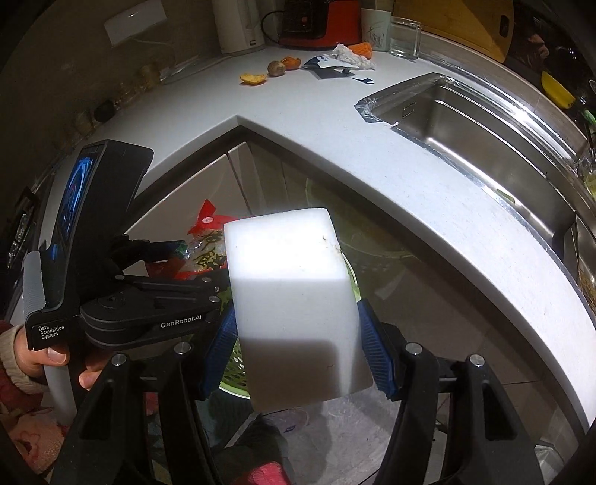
The spot at pixel <202, 365> and the spot at pixel <332, 282>: distance, in centimeters?
=> 7.5
Camera-to-spot at pixel <159, 337> range, in centimeters?
=> 9.9
Compute the depth of the spot at pixel <284, 286> in camera coordinates. Give it in centimeters.
=> 11.6
Can you tell how far the spot at pixel <101, 224> is from the camera, in centimeters?
=> 7.7
Say the depth of the spot at pixel <332, 282>. Give it in centimeters.
=> 11.7
The spot at pixel <183, 218>: less than 20 cm from camera? True or false?
=> False.
quick q: the spot at pixel <297, 135> under 40 cm from the cam? True or false?
=> True.
distance from camera to the spot at pixel <202, 365>, in centimeters?
=> 6.7
